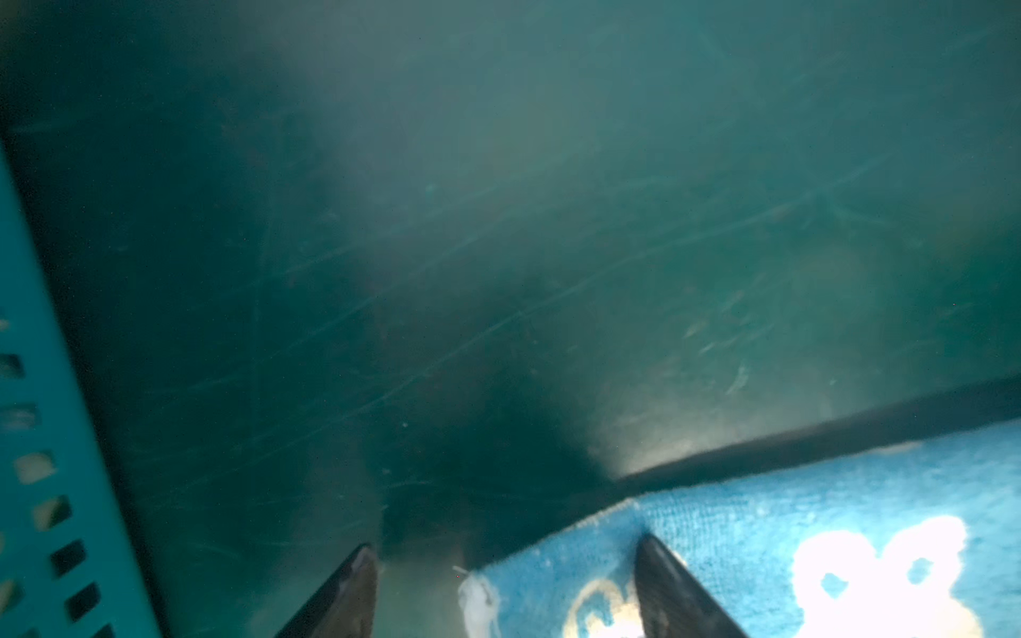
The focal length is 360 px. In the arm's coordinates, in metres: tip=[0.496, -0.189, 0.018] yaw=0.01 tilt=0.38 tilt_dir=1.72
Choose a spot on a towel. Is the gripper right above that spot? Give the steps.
Towel: at (873, 543)
Spot straight below the gripper: (501, 545)
Error right in the picture ≈ 0.095 m
Error up in the picture ≈ 0.006 m
Picture right, in the arm's axes = (cos(yaw), sin(yaw)) = (cos(0.01), sin(0.01)) = (1.000, 0.010)
Picture up, in the arm's axes = (-sin(yaw), cos(yaw)) = (-0.010, 1.000)
Move = error right × picture right + error up × picture up = 0.095 × (1.000, 0.010) + 0.006 × (-0.010, 1.000) = (0.095, 0.007) m
Goal = tip + move = (0.496, -0.189) + (0.095, 0.007) = (0.591, -0.182) m
Length of the move = √(0.095² + 0.007²) = 0.095 m
Lined up (within 0.02 m)? 0.095 ≥ 0.02, so no
